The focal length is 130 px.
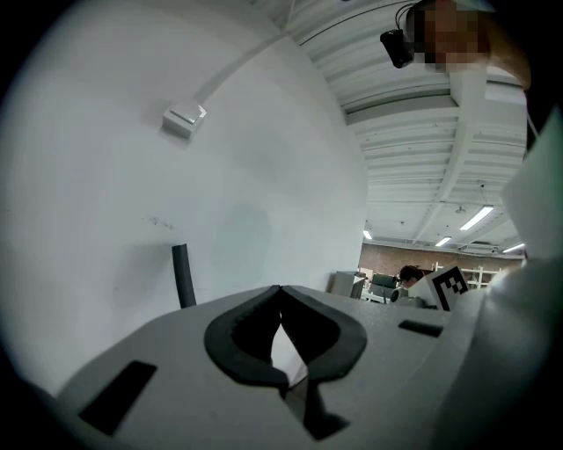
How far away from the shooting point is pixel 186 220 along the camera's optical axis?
29.7cm

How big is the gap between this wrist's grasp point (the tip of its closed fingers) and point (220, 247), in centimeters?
31.7

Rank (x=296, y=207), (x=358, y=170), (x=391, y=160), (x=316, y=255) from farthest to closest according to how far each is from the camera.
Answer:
(x=391, y=160), (x=358, y=170), (x=316, y=255), (x=296, y=207)

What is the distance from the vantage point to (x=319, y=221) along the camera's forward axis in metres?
0.76

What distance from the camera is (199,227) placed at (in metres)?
0.32

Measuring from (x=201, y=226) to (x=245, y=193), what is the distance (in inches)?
6.73

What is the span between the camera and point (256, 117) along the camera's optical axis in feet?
1.35

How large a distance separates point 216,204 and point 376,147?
220.3 cm

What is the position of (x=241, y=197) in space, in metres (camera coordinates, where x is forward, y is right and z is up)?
(0.406, -0.127, 0.084)

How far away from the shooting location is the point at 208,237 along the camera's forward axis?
13.37 inches

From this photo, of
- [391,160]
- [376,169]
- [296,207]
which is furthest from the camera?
[376,169]

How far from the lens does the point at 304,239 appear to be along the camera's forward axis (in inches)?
26.07

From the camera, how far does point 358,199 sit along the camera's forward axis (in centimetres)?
142.3

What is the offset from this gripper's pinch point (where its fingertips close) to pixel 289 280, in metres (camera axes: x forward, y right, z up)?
(0.490, 0.031, -0.219)

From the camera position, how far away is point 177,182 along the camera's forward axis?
27.2 cm

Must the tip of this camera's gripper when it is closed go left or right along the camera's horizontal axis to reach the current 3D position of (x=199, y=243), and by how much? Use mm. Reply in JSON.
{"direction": "left", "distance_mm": 229}

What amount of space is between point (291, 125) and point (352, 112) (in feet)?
4.14

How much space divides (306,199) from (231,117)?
18.81 inches

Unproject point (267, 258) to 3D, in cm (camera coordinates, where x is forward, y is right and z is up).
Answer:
(49.8, -5.3, -13.6)

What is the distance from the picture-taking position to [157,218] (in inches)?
9.70

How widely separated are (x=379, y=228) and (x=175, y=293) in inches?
263.83

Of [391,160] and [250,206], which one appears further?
[391,160]

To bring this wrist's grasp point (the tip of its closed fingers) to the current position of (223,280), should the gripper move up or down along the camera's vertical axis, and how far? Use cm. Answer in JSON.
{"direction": "down", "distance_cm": 12.4}

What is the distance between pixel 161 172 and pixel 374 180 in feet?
10.03

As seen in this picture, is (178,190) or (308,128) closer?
(178,190)

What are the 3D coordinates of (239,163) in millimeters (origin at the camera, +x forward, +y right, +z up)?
(390, -133, 193)
